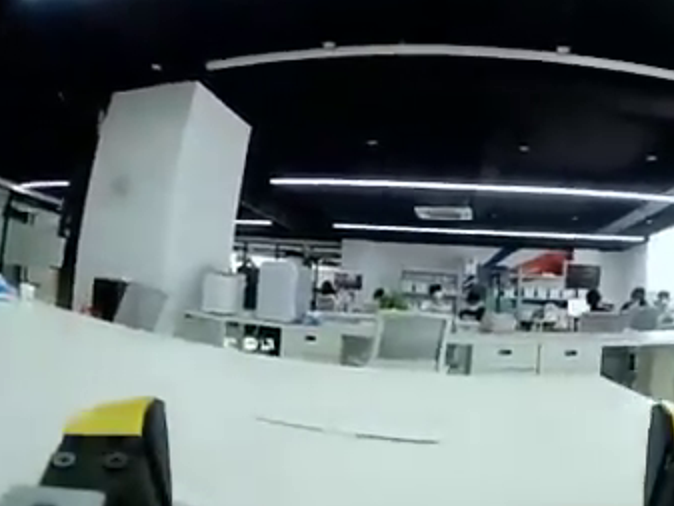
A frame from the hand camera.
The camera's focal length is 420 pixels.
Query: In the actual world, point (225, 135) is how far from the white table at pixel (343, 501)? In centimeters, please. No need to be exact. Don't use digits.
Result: three hundred seventy-five centimetres
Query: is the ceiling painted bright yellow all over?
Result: No, the ceiling is black.
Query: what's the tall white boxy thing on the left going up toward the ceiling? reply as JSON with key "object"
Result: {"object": "pillar"}
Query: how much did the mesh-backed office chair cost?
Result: can't tell from a photo
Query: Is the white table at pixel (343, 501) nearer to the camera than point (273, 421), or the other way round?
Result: the white table at pixel (343, 501)
